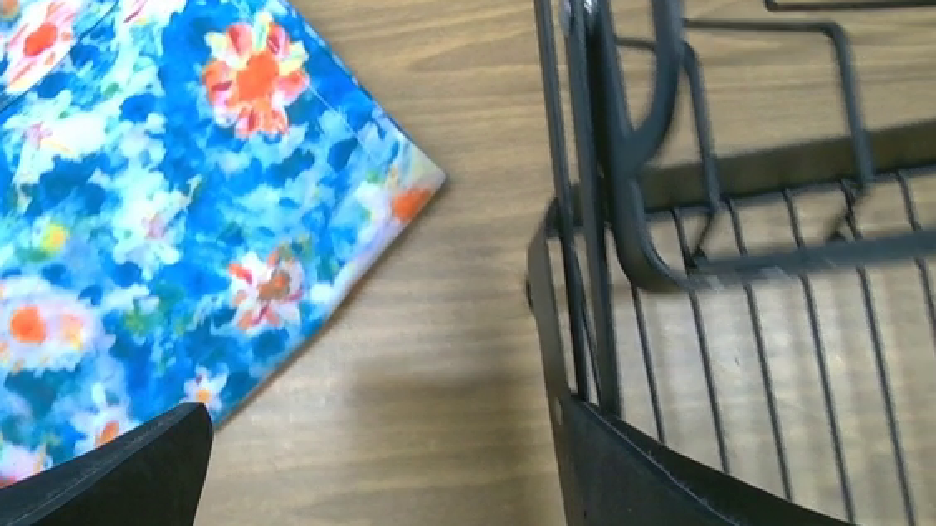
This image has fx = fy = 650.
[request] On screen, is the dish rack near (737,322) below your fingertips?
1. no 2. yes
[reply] 1
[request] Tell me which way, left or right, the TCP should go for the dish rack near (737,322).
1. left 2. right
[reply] 2
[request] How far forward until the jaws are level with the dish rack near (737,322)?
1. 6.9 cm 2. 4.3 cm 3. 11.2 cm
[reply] 1
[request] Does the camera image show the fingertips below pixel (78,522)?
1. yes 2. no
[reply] 2
